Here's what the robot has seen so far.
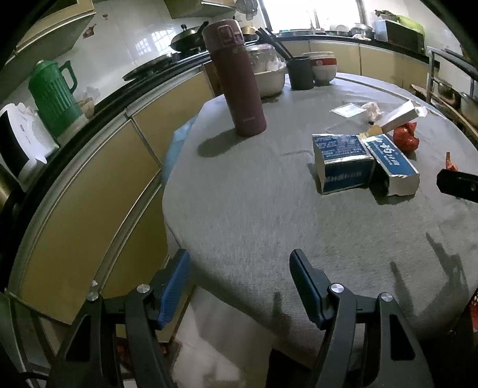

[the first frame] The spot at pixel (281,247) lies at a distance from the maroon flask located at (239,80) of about 10.3 in.
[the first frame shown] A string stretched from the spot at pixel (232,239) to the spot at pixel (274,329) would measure 4.2 in.
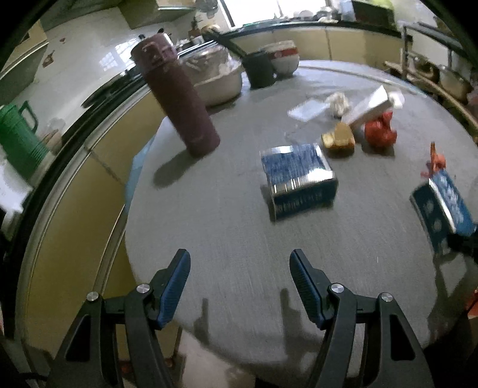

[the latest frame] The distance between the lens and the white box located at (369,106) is 7.0 in.
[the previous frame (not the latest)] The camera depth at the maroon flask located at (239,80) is 9.9 in.
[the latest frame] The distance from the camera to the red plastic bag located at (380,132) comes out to 7.0 in.
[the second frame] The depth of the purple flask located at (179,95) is 8.8 in.
